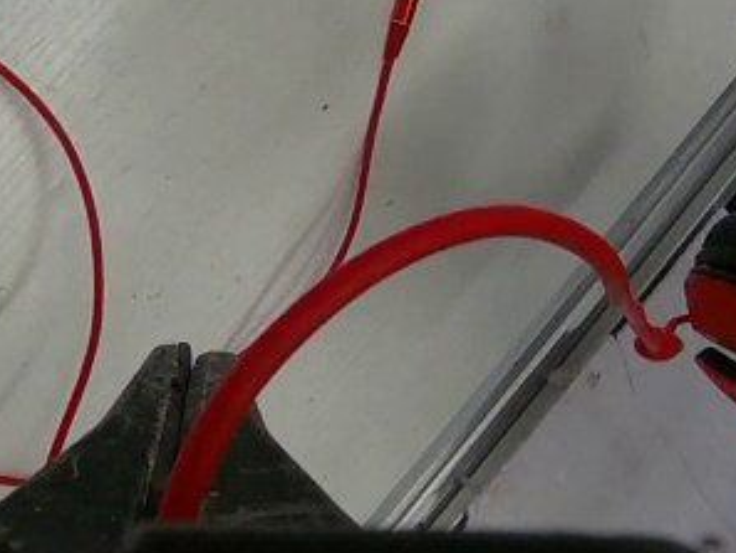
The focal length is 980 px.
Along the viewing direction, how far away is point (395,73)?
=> Somewhere near 0.376 m.
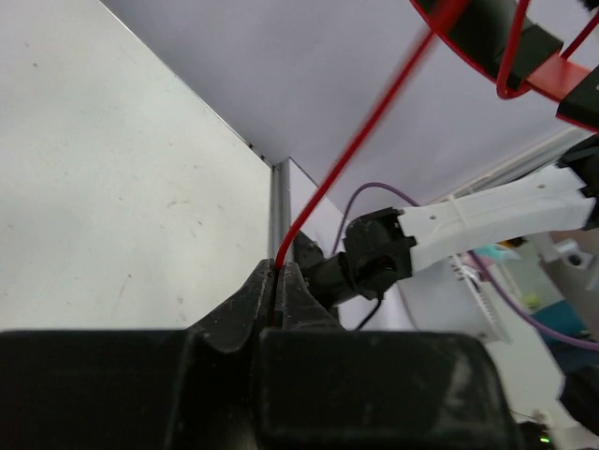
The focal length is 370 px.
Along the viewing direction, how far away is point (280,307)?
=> Somewhere near 0.094 m.
